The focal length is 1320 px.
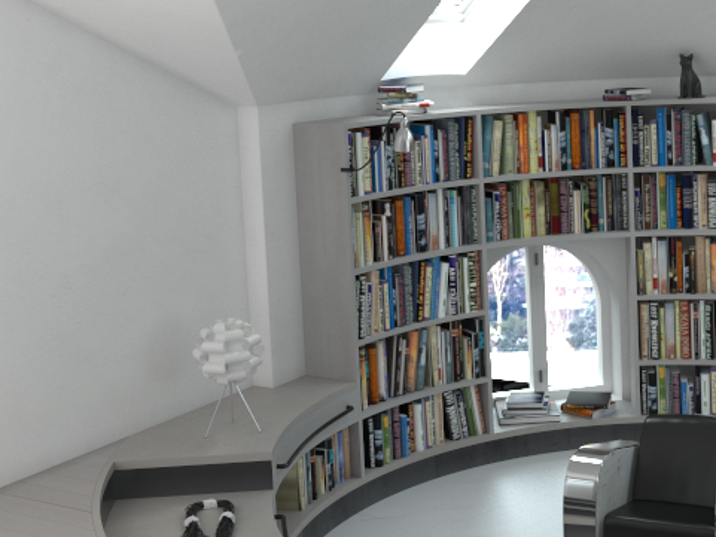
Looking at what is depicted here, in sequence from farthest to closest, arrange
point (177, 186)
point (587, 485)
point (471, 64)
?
point (471, 64) → point (177, 186) → point (587, 485)

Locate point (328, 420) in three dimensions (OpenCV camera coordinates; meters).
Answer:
(-0.14, 0.76, 6.88)

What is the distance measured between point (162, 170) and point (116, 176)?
0.98ft

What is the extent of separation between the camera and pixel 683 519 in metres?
5.60

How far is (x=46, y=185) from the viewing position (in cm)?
591

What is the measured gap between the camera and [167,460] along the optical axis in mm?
6075

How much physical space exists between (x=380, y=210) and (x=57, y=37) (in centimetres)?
209

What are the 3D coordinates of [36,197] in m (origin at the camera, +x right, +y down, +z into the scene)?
(-1.38, -0.32, 5.87)

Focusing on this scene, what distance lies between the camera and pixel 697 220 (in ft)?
25.1

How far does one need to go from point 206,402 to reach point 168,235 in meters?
0.90

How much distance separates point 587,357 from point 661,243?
19.0 meters

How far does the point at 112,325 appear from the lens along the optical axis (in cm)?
629

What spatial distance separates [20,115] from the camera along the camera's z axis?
5.75m

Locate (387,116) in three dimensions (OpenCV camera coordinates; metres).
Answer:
(0.16, -0.83, 7.20)

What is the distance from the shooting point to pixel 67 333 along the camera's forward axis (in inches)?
239

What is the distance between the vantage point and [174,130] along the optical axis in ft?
21.4

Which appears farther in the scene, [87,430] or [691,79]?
[691,79]

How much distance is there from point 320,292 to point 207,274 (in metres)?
0.66

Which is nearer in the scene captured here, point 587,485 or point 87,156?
point 587,485

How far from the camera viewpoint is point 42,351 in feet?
19.6

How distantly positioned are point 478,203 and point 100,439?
8.15 ft

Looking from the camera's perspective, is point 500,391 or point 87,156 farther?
point 500,391

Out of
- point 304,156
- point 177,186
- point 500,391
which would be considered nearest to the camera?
point 177,186
